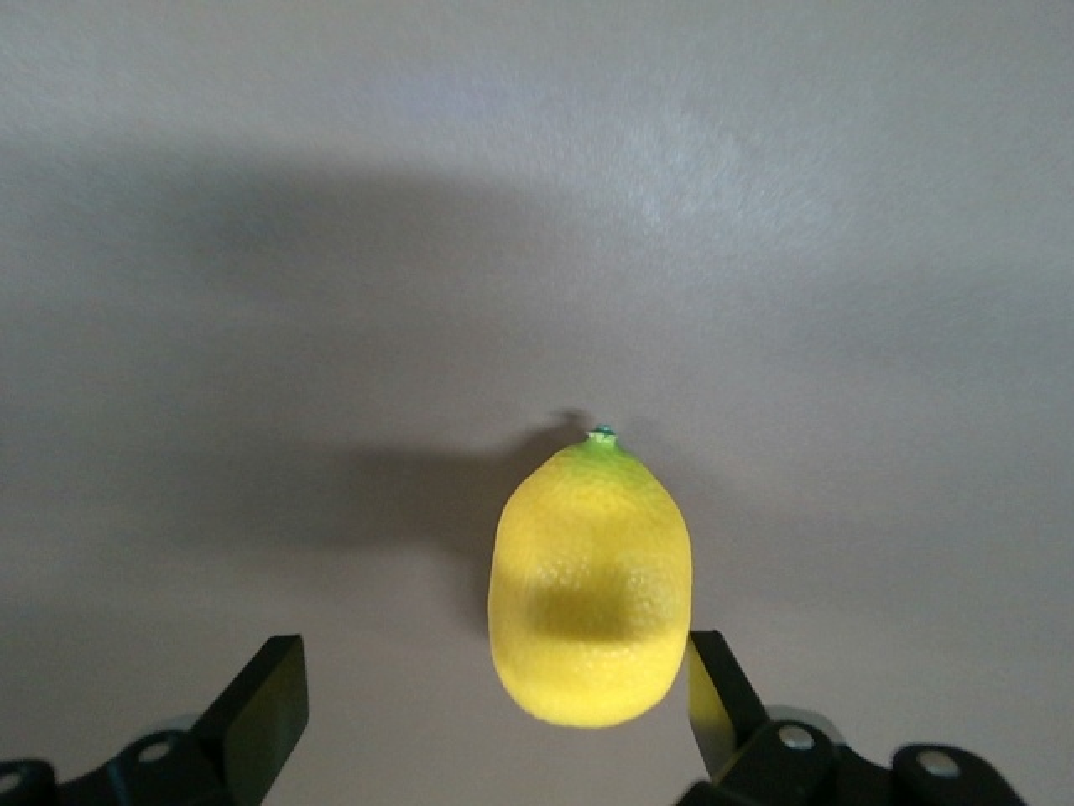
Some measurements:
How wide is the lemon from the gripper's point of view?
2.3 in.
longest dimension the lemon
3.3 in.
